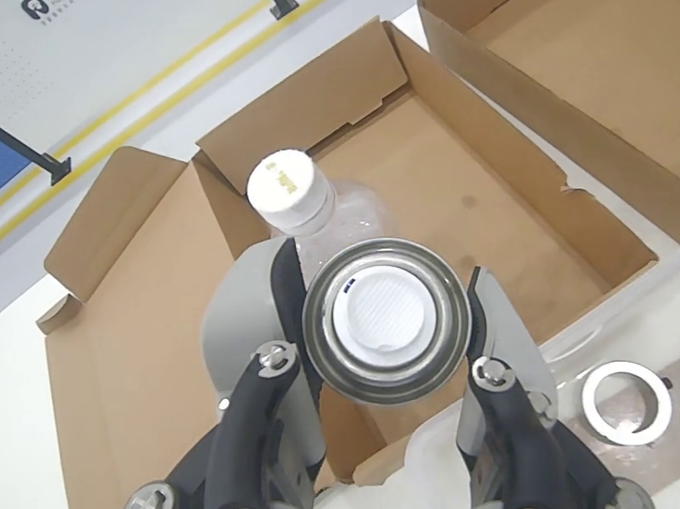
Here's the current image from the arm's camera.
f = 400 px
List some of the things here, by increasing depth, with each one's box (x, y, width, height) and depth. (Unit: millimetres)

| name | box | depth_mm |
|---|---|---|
| clear plastic bottle | [247, 150, 149, 135] | 175 |
| silver metal ring | [581, 361, 91, 85] | 227 |

